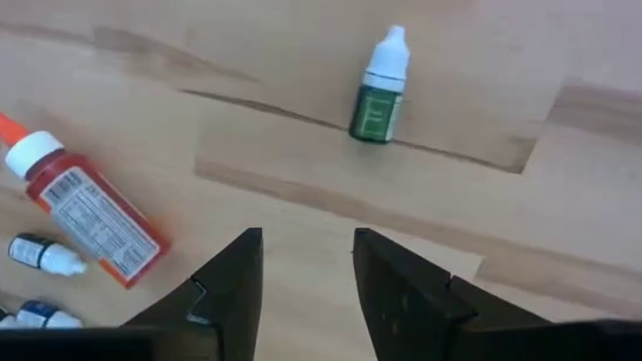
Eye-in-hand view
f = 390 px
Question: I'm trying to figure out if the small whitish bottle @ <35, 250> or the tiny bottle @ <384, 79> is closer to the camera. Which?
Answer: Going with the tiny bottle.

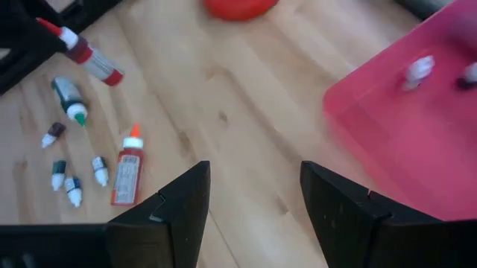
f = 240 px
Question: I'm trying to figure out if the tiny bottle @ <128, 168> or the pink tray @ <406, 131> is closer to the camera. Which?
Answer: Going with the pink tray.

